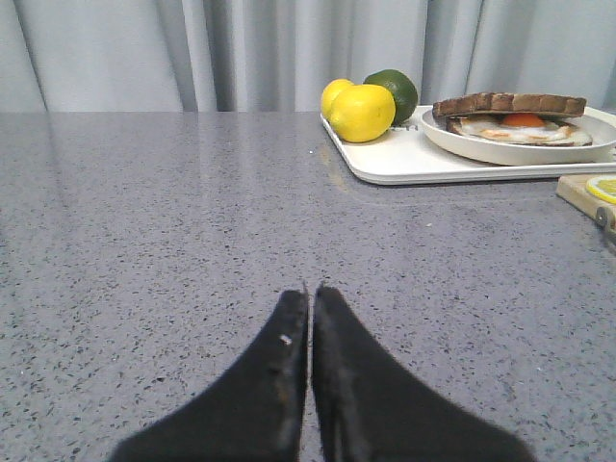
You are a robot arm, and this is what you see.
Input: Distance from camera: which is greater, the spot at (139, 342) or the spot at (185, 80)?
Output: spot at (185, 80)
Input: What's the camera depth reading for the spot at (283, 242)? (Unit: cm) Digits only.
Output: 32.1
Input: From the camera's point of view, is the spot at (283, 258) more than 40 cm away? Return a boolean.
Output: false
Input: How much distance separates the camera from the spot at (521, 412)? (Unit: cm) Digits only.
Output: 19.0
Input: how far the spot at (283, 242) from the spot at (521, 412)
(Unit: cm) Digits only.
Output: 17.6
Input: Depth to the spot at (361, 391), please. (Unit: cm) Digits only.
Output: 7.1
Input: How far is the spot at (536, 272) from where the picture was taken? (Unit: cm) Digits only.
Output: 28.0
